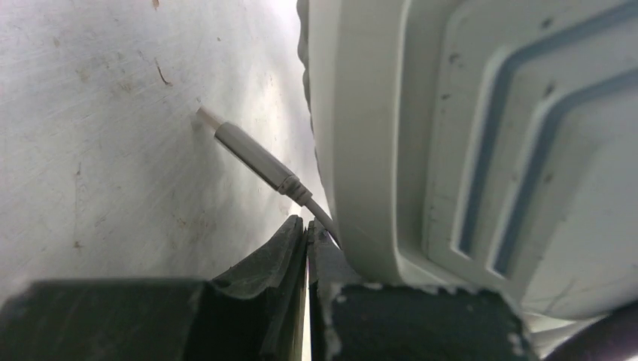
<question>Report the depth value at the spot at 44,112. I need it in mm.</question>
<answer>around 74 millimeters</answer>
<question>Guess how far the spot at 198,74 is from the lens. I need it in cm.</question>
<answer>around 13.6 centimeters</answer>
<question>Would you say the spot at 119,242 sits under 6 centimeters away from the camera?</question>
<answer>no</answer>
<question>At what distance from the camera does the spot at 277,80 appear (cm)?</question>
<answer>around 23.0 centimeters</answer>
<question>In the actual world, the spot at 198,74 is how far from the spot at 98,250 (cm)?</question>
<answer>around 8.3 centimeters</answer>
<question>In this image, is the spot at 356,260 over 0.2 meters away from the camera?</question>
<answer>no</answer>
